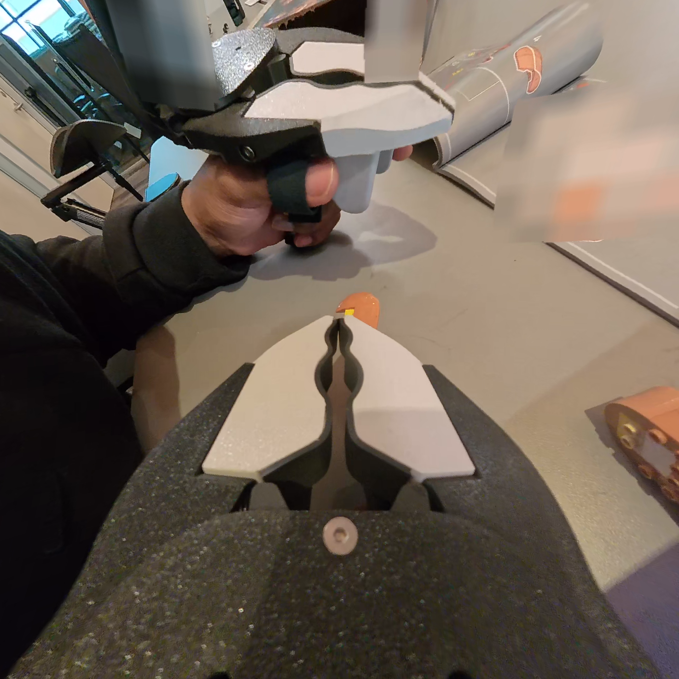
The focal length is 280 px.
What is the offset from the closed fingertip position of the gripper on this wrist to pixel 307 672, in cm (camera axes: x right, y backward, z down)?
(-0.4, 10.7, 5.2)

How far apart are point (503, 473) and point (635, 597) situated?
93 mm

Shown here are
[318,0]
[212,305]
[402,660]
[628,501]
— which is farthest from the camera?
[318,0]

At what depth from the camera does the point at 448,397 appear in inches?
3.31

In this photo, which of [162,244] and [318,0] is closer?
[162,244]

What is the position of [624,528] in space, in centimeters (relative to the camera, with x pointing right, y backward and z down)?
(10.6, -10.6, 7.0)

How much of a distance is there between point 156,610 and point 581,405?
161 millimetres

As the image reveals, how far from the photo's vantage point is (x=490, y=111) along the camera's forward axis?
0.207 meters

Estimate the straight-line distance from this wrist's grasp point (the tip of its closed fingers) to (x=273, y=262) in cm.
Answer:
14.5

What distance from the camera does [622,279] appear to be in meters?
0.143

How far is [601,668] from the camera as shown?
0.037 m

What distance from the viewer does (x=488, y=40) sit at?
305mm

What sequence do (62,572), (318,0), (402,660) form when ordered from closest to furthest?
(402,660) < (62,572) < (318,0)

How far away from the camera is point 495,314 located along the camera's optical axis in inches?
6.39

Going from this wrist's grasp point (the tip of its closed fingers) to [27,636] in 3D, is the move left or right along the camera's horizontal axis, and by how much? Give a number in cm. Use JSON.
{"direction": "left", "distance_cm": 13.5}

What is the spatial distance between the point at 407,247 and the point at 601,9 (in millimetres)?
303

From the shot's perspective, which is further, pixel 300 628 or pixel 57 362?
pixel 57 362

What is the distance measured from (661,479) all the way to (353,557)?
12.5 centimetres

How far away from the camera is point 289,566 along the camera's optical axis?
0.046 metres

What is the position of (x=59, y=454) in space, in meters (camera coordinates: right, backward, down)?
(-0.163, -0.166, 0.067)

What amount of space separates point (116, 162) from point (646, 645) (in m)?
5.065

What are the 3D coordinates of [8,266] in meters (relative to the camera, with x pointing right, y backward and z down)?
(-0.246, -0.212, -0.055)

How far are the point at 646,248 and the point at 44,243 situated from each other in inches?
18.13

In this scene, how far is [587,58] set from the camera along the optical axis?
202 mm

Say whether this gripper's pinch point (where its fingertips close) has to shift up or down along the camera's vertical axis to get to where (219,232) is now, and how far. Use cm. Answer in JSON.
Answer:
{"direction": "up", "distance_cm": 7.1}

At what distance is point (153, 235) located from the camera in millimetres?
229

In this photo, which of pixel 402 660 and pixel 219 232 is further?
pixel 219 232
